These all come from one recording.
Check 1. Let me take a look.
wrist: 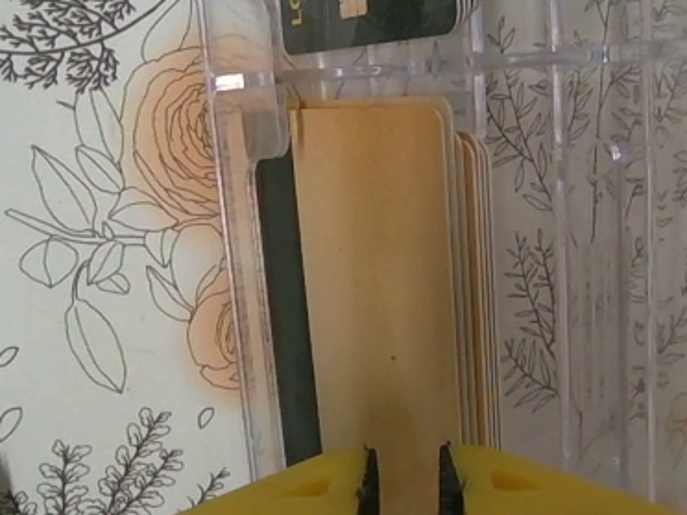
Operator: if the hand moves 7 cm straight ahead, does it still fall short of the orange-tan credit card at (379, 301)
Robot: No.
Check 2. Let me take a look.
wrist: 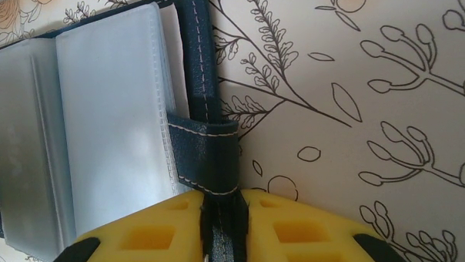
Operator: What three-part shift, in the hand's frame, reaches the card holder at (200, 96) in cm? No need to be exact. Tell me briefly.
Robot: 1 cm to the left, 3 cm up and 1 cm forward.
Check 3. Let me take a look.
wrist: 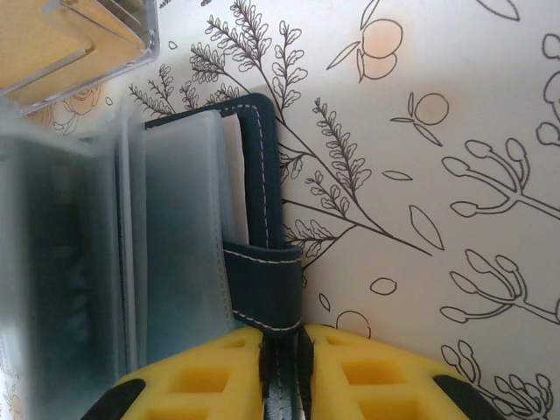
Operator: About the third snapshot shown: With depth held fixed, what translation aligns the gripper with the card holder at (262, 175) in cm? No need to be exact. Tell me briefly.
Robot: 1 cm to the left and 4 cm up, roughly.
